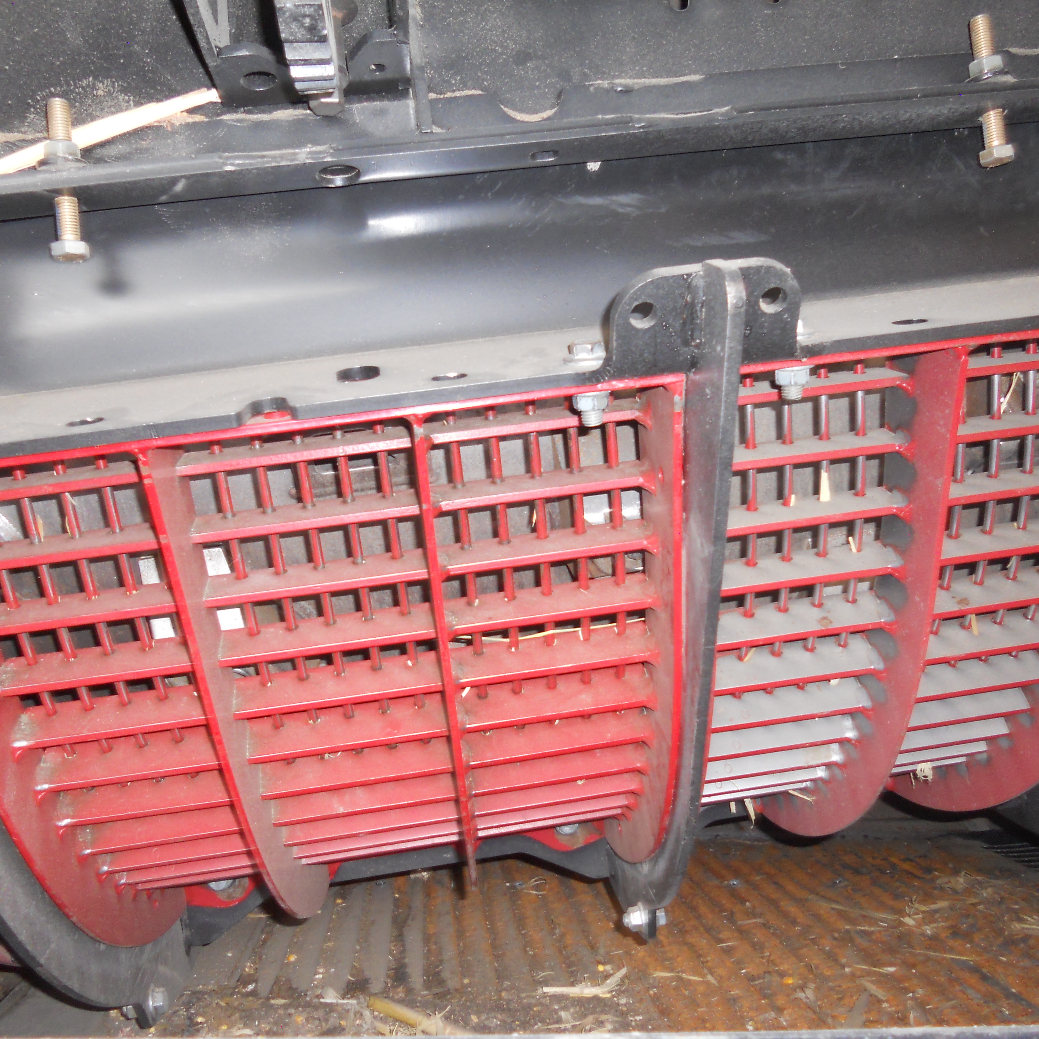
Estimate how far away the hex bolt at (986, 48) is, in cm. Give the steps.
Edges: (983, 13), (983, 79)
Actual span ≈ 4.0 cm
Span in the image = 79 - 13 = 66 px
Focal length ≈ 1080 px
Depth = focal length × actual span / span in the image = 1080 × 4.0 / 66 = 65.5 cm
